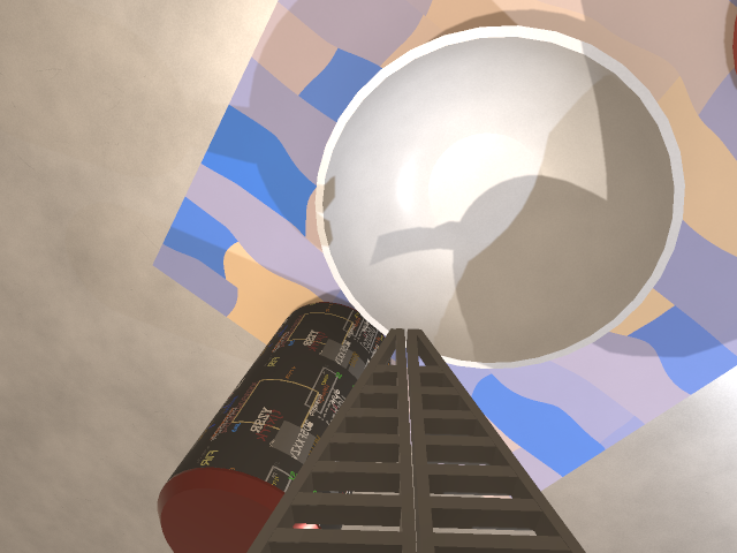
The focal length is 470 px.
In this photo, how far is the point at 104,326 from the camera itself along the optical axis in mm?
307

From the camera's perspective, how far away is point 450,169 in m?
0.209

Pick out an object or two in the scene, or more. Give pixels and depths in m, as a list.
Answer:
- bowl (500, 196): 0.209 m
- can (266, 431): 0.170 m

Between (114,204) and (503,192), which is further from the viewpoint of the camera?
(114,204)

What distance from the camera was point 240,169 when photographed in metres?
0.236

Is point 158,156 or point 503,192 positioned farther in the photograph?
point 158,156

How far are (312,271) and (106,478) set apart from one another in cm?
27.8

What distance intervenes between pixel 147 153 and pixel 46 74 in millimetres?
61

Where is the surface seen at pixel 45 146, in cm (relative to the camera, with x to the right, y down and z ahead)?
(-17.5, -7.0, 25.7)

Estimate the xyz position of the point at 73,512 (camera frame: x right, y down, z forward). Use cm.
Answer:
(-25.9, 20.7, 41.7)

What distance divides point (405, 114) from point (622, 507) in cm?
25.4

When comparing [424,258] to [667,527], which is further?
[667,527]

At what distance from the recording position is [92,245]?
0.279 meters

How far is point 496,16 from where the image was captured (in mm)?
183

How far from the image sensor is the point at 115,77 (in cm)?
23.0

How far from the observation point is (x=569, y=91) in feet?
0.561

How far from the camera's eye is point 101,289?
0.293m

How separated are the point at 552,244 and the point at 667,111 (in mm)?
66
